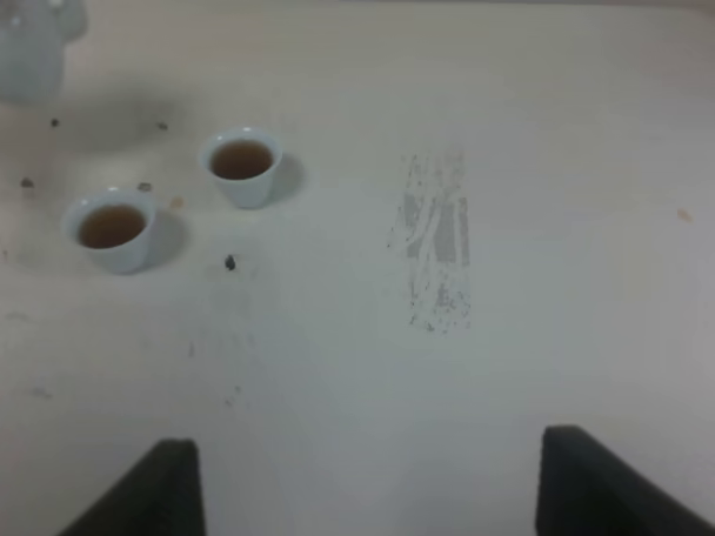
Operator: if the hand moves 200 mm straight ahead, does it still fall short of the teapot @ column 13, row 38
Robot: yes
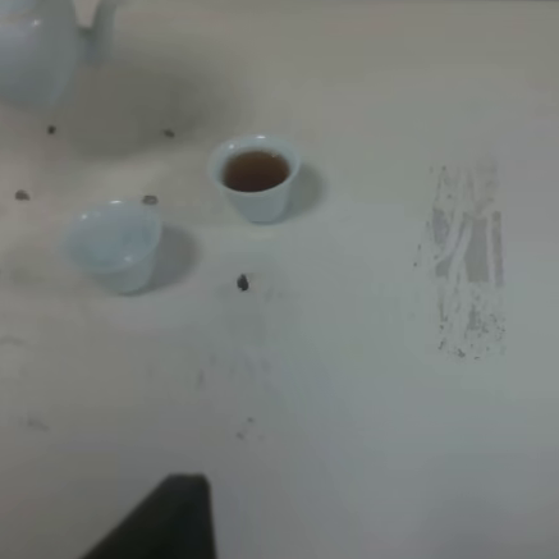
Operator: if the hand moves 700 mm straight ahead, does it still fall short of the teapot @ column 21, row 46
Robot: no
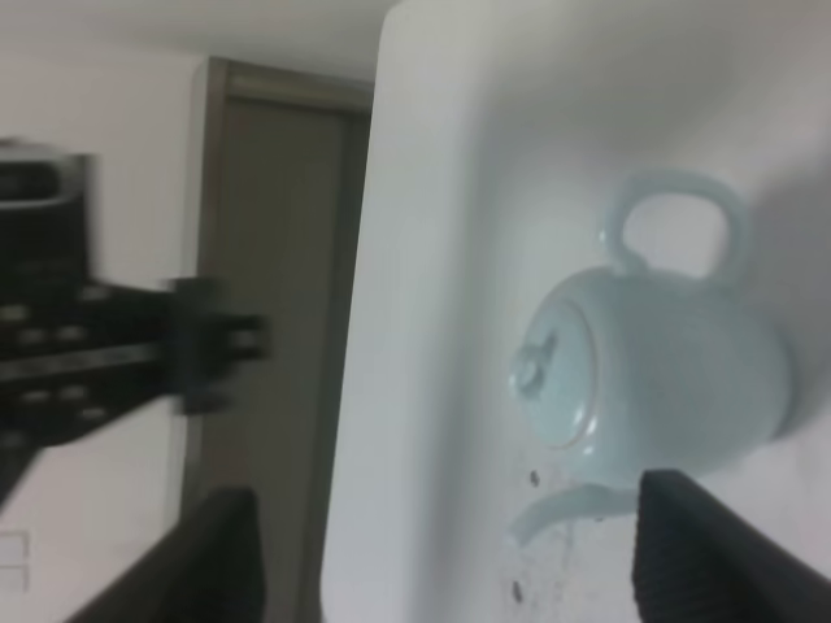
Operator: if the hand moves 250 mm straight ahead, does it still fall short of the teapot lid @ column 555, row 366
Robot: no
